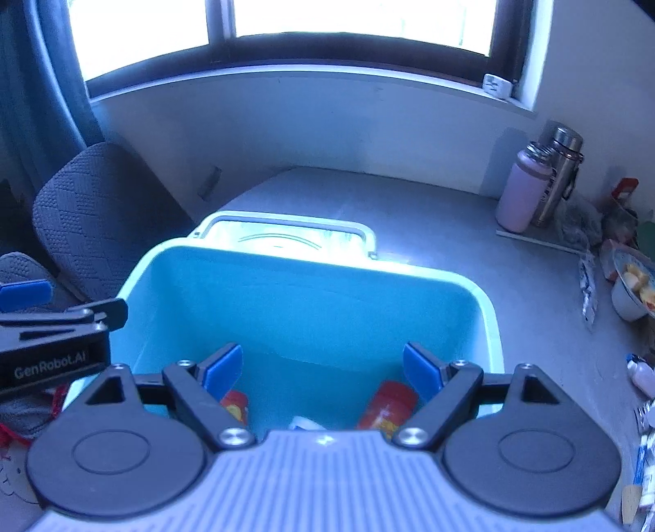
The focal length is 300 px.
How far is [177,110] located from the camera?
64.3cm

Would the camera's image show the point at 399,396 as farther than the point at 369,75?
No

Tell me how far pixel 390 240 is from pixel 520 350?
0.292 metres

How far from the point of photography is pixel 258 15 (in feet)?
1.876

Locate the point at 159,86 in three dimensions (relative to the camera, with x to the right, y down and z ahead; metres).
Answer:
(-0.419, -0.478, 0.590)

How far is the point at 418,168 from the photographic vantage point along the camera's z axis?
648 millimetres

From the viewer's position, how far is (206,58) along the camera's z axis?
61.8 cm

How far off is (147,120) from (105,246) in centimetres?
36.8

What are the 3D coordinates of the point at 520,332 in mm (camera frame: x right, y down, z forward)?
(312, 92, 406)

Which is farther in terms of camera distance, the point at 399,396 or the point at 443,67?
the point at 443,67

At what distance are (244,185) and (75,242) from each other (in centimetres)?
48.6

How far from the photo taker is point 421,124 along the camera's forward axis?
1.861ft

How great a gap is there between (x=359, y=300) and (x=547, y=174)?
481 millimetres

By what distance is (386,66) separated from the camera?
0.546 meters

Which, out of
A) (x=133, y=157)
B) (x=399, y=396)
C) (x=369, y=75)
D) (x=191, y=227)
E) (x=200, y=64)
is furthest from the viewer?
(x=191, y=227)

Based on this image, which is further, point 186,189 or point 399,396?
point 186,189

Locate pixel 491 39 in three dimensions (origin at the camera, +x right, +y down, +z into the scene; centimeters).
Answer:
(39.5, -55.0, 47.5)

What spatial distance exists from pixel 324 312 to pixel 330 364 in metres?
0.102

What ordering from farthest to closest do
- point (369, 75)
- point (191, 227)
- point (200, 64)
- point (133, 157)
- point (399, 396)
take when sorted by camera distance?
point (191, 227), point (133, 157), point (200, 64), point (369, 75), point (399, 396)

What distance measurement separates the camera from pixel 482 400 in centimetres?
7.9

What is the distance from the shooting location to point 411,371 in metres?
0.116

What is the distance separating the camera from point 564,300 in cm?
44.1

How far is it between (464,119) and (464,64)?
7.09 inches
